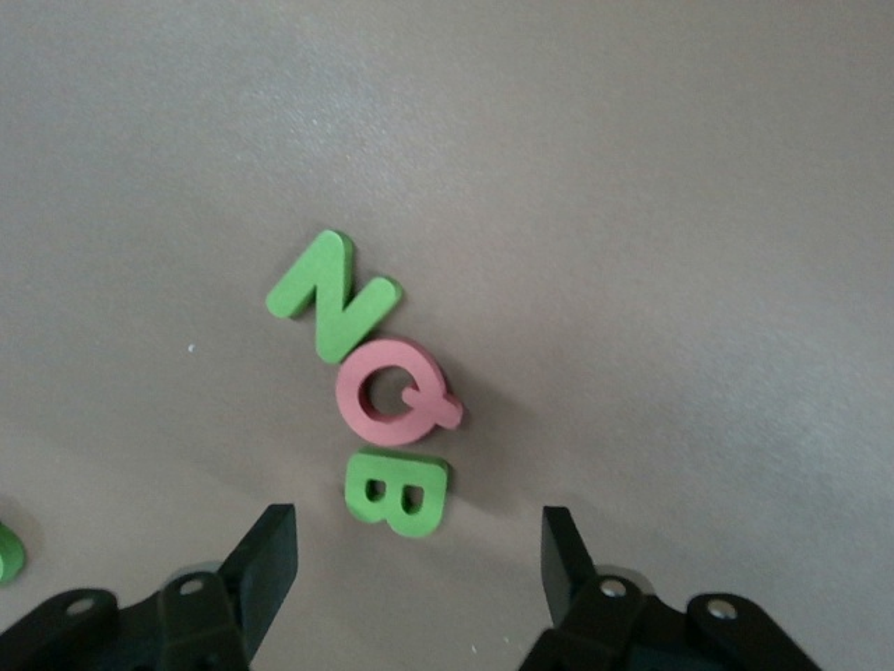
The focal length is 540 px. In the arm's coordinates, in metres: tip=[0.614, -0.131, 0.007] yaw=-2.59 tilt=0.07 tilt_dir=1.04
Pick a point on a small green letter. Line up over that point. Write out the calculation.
Small green letter: pixel (380, 475)
Going straight down, the gripper lands at: (419, 537)
Gap right in the picture: about -0.011 m
Gap up in the picture: about 0.020 m
Picture right, in the arm's axes = (cos(yaw), sin(yaw)) = (cos(-2.59), sin(-2.59)) = (-0.852, -0.524)
Picture up, in the arm's axes = (-sin(yaw), cos(yaw)) = (0.524, -0.852)
Move = gap right * picture right + gap up * picture up = -0.011 * (-0.852, -0.524) + 0.020 * (0.524, -0.852) = (0.020, -0.011) m
Target = tip + move = (0.614, -0.131) + (0.020, -0.011) = (0.634, -0.142) m
Length of the move = sqrt(0.020^2 + (-0.011)^2) = 0.023 m
Lined up already (within 0.02 m)? 0.023 >= 0.02, so no
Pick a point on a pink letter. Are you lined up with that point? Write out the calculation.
Pink letter: pixel (433, 406)
Going straight down, the gripper lands at: (419, 537)
Gap right in the picture: about 0.006 m
Gap up in the picture: about 0.042 m
Picture right, in the arm's axes = (cos(yaw), sin(yaw)) = (cos(-2.59), sin(-2.59)) = (-0.852, -0.524)
Picture up, in the arm's axes = (-sin(yaw), cos(yaw)) = (0.524, -0.852)
Move = gap right * picture right + gap up * picture up = 0.006 * (-0.852, -0.524) + 0.042 * (0.524, -0.852) = (0.017, -0.039) m
Target = tip + move = (0.614, -0.131) + (0.017, -0.039) = (0.631, -0.170) m
Length of the move = sqrt(0.017^2 + (-0.039)^2) = 0.043 m
Lined up (within 0.02 m)? 0.043 >= 0.02, so no
